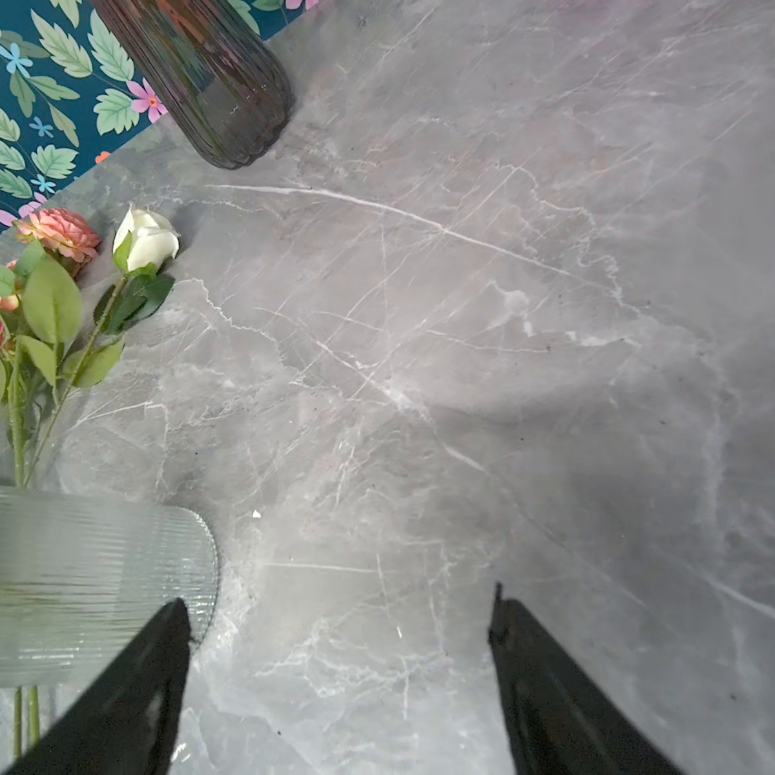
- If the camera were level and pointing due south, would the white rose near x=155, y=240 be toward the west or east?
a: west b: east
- b
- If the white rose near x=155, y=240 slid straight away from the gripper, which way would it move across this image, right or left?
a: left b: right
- a
